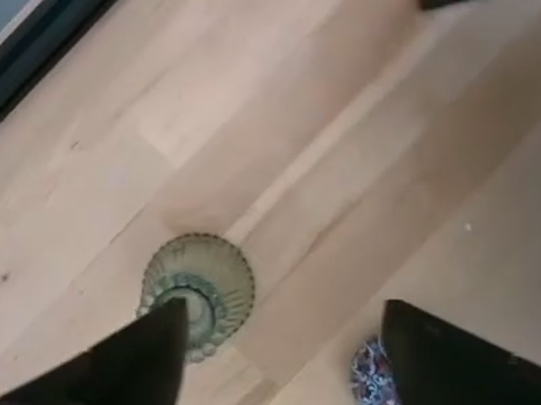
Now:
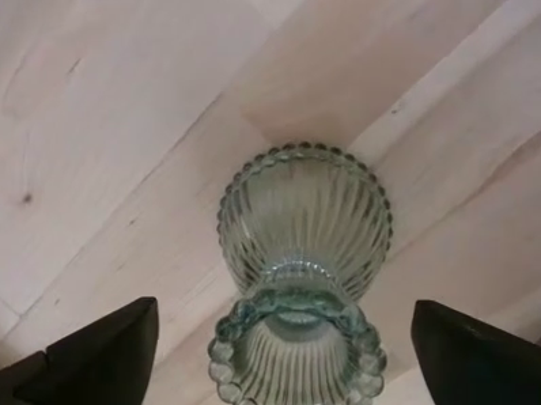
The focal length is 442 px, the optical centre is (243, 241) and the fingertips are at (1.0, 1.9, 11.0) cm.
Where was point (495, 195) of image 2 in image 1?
[311, 262]
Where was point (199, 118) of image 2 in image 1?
[132, 220]
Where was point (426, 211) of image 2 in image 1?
[272, 274]
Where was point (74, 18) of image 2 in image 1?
[54, 164]
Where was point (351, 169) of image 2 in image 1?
[225, 247]
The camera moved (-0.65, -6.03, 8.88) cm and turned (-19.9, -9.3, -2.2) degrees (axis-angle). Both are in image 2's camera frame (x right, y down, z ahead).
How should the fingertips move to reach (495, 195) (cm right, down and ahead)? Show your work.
In image 1: (311, 262)
Lens distortion: small
With the camera's turn undone = (311, 262) rotated by (19.9, 9.3, 2.2) degrees = (395, 106)
Parallax in x = 395 − 495 = -100 px
Pixels from centre = 395 − 243 = 152 px
Depth = (focal length × move right − pixels from centre × move ahead) / parallax = (442 × (-0.65) − 152 × 8.88) / (-100) = (-287.3 − 1349.76) / (-100) = -1637.06 / (-100) = 16.4 cm
Right of the camera = (x − centre x) × depth / focal length = (495 − 243) × 16.4 / 442 = 9.4 cm
Down from the camera = (y − centre y) × depth / focal length = (195 − 241) × 16.4 / 442 = -1.7 cm
Offset = (right, down, depth) − fingertips = (9.4, -1.7, 16.4) − (1.0, 1.9, 11.0) = (8.4, -3.6, 5.4) cm
Between the fingers? no
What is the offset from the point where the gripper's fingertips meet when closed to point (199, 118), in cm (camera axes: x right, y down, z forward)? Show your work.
In image 1: (132, 220)
Lens distortion: small
With the camera's turn undone = (132, 220) rotated by (19.9, 9.3, 2.2) degrees = (205, 56)
Parallax in y = 56 − 118 = -62 px
Pixels from centre = 56 − 241 = -185 px
Depth = (focal length × move down − pixels from centre × move ahead) / parallax = (442 × (-6.03) − (-185) × 8.88) / (-62) = (-2665.26 − (-1642.8)) / (-62) = -1022.46 / (-62) = 16.5 cm
Right of the camera = (x − centre x) × depth / focal length = (199 − 243) × 16.5 / 442 = -1.6 cm
Down from the camera = (y − centre y) × depth / focal length = (118 − 241) × 16.5 / 442 = -4.6 cm
Offset = (right, down, depth) − fingertips = (-1.6, -4.6, 16.5) − (1.0, 1.9, 11.0) = (-2.6, -6.5, 5.5) cm
Between the fingers? no
